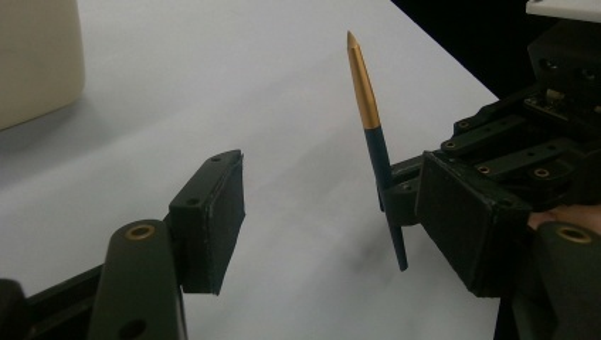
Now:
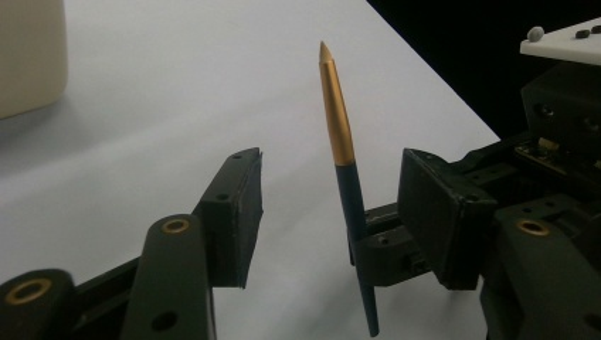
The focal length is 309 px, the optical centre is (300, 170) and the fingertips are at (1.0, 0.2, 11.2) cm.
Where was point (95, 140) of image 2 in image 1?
[117, 134]
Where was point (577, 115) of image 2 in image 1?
[576, 67]
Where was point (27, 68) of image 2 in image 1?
[50, 70]
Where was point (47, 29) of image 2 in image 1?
[66, 31]
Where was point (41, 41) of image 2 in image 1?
[61, 44]
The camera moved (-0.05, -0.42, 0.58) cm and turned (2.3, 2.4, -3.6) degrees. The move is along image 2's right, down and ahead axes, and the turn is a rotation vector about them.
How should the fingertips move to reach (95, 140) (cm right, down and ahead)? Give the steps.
Same point in image 1: (117, 134)
Lens distortion: small
With the camera's turn undone = (117, 134) rotated by (-2.3, -2.4, 3.6) degrees = (102, 134)
Disparity in x = 102 - 95 = 7 px, too small to triangulate
Depth ≈ 17.2 cm
Right of the camera = (x - centre x) * depth / focal length = (95 - 300) * 17.2 / 309 = -11.4 cm
Down from the camera = (y - centre y) * depth / focal length = (140 - 170) * 17.2 / 309 = -1.7 cm
Offset = (right, down, depth) - fingertips = (-11.4, -1.7, 17.2) - (1.0, 0.2, 11.2) = (-12.4, -1.9, 6.0) cm
Between the fingers? no
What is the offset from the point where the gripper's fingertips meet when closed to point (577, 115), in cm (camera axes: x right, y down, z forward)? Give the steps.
Same point in image 1: (576, 67)
Lens distortion: small, but the point shifts too little to triangulate reliably
Depth ≈ 12.5 cm
Right of the camera = (x - centre x) * depth / focal length = (577 - 300) * 12.5 / 309 = 11.2 cm
Down from the camera = (y - centre y) * depth / focal length = (115 - 170) * 12.5 / 309 = -2.2 cm
Offset = (right, down, depth) - fingertips = (11.2, -2.2, 12.5) - (1.0, 0.2, 11.2) = (10.2, -2.4, 1.3) cm
Between the fingers? no
